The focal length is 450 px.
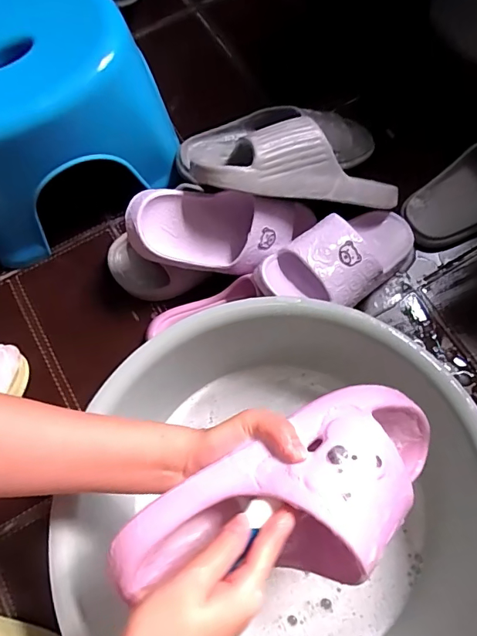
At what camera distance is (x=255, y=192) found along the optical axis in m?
0.494

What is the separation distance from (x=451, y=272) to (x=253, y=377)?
0.997 feet

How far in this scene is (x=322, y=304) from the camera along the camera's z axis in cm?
43.3

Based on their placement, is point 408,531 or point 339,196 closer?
point 408,531

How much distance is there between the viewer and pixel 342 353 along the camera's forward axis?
20.65 inches

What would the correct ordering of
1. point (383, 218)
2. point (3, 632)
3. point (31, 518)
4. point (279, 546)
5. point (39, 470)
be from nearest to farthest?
point (279, 546) → point (39, 470) → point (3, 632) → point (31, 518) → point (383, 218)

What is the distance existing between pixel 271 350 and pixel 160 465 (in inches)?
9.63

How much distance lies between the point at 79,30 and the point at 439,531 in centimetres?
66.5

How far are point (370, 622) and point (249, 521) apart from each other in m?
0.263

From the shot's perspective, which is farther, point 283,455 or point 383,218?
point 383,218

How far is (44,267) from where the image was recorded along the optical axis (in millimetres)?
637

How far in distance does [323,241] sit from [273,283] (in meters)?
0.073

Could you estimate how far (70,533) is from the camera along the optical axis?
38.5cm

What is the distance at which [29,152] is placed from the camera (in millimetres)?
496

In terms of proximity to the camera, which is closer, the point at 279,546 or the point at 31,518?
the point at 279,546

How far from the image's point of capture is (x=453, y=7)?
68.9 cm

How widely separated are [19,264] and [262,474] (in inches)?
19.32

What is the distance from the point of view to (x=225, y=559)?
265mm

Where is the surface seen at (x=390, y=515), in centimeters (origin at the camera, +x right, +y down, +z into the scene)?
(10.3, 13.2, 29.3)

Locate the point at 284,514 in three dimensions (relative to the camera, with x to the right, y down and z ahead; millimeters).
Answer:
(30, 127, 284)

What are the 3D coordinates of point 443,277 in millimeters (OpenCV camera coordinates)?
(275, -54, 592)

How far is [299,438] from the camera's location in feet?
0.998

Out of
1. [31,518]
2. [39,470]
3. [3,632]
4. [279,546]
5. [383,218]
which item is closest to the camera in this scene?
[279,546]
